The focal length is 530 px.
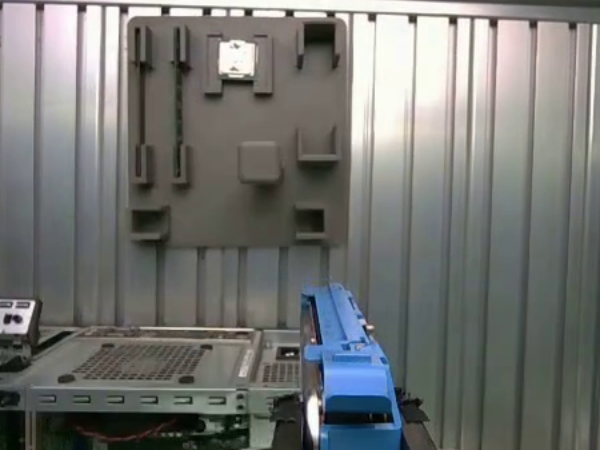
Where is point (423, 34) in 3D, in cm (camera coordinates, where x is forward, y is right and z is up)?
(50.3, 11.9, 18.4)

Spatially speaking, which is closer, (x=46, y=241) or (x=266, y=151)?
(x=266, y=151)

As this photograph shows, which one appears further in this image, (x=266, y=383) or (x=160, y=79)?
(x=160, y=79)

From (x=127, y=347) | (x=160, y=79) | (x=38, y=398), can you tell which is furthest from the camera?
(x=160, y=79)

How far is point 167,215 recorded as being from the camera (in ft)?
1.62

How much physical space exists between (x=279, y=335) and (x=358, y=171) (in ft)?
0.57

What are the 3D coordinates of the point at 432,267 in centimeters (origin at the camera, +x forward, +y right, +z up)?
(51.1, 12.9, -4.1)

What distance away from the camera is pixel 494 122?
1.661ft

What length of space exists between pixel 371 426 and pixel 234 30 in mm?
434

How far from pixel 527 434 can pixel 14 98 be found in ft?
1.96

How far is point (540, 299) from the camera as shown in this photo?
1.683 ft

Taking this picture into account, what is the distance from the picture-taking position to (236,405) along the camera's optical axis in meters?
0.34

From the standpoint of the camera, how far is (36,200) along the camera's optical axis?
1.664 ft

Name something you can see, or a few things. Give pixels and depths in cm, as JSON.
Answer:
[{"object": "disk", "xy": [336, 343], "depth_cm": 16.9}, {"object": "grey fixture plate", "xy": [238, 130], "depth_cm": 49.7}]

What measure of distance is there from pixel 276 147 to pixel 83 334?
258 mm

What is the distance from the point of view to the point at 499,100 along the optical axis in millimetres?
506

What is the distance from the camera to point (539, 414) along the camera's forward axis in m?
0.52

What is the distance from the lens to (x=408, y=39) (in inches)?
19.81
